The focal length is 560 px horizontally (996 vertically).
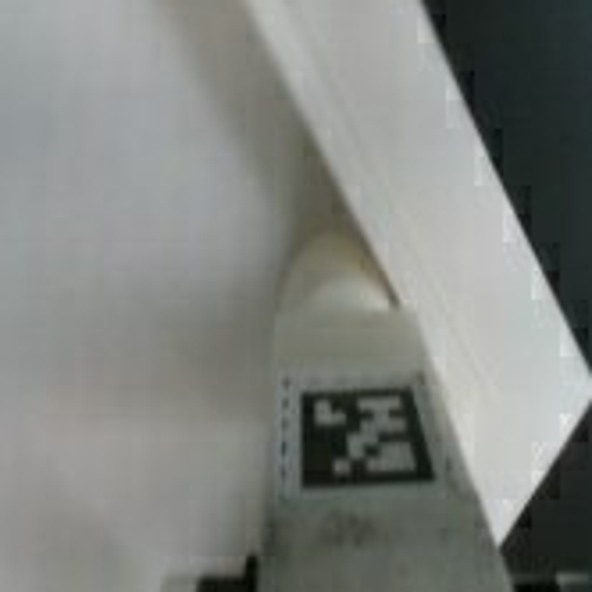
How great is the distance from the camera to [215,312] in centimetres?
15.8

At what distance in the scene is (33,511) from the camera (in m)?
0.167

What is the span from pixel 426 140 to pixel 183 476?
3.51 inches

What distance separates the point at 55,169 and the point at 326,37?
0.076 metres

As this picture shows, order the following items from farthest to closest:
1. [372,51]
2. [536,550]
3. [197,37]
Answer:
1. [536,550]
2. [197,37]
3. [372,51]

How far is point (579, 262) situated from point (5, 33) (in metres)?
0.158

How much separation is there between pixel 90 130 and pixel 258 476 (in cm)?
7.0

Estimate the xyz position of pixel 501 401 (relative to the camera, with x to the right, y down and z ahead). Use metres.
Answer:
(0.050, 0.015, 0.135)

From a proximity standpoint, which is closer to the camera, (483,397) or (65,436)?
(483,397)

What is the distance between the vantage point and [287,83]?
0.122m

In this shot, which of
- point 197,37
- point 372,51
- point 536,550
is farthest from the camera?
point 536,550

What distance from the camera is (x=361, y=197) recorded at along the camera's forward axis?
0.414 ft

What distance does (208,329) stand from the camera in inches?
6.26

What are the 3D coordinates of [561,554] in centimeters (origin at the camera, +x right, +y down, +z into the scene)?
(8.6, 4.7, 17.6)

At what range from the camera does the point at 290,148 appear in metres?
0.151

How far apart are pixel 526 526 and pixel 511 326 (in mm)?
60

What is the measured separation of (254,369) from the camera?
161 millimetres

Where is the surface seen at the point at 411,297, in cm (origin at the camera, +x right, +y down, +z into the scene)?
(2.7, 0.0, 13.0)

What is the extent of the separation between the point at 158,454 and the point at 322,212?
0.202ft

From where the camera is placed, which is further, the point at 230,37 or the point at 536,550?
the point at 536,550

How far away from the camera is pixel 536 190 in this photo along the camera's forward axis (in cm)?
15.7

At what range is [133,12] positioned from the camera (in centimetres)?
14.5

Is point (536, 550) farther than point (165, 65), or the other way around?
point (536, 550)
